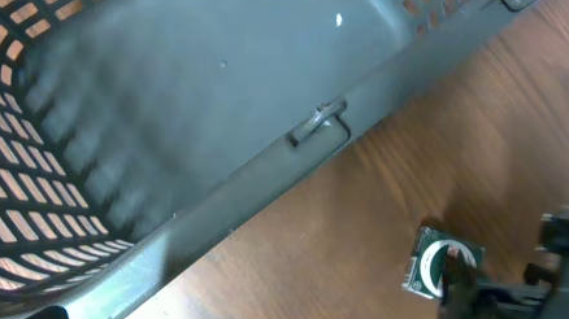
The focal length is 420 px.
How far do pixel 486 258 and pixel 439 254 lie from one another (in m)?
0.070

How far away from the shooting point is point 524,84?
0.494m

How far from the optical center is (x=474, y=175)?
459 mm

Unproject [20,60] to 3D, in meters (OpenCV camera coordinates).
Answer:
(-0.265, -0.099, 0.419)

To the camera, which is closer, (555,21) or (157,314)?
(157,314)

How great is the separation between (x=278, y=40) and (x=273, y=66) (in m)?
0.031

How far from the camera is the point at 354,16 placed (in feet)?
1.582

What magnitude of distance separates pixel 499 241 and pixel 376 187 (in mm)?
143

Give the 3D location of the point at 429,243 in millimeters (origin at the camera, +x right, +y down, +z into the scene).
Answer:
(141, 82, 411)

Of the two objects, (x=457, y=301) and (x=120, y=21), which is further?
(x=120, y=21)

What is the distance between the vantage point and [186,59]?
44.9 centimetres

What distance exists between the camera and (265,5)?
1.553ft

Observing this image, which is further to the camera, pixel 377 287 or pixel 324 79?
pixel 324 79

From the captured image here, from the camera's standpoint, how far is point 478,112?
1.568 ft

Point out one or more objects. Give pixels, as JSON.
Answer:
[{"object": "box", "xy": [437, 263]}]

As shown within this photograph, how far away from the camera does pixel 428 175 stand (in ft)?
1.483

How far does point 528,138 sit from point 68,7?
1.672 feet

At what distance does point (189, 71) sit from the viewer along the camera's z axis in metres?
0.446
